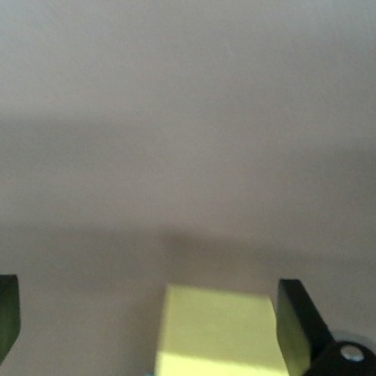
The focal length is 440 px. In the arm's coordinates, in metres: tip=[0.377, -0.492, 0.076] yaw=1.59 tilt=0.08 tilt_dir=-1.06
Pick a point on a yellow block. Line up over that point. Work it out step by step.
Yellow block: pixel (213, 344)
Where the gripper would land: (169, 224)
Offset right in the picture ≈ 0.024 m
Offset up in the picture ≈ -0.042 m
Picture right, in the arm's axes = (cos(yaw), sin(yaw)) = (cos(1.59), sin(1.59)) = (-0.019, 1.000)
Picture up, in the arm's axes = (-sin(yaw), cos(yaw)) = (-1.000, -0.019)
Move = offset right * picture right + offset up * picture up = 0.024 * (-0.019, 1.000) + (-0.042) * (-1.000, -0.019) = (0.042, 0.025) m
Goal = tip + move = (0.377, -0.492) + (0.042, 0.025) = (0.419, -0.467) m
Length of the move = sqrt(0.042^2 + 0.025^2) = 0.049 m
Lined up before moving (within 0.02 m)? 0.049 >= 0.02, so no
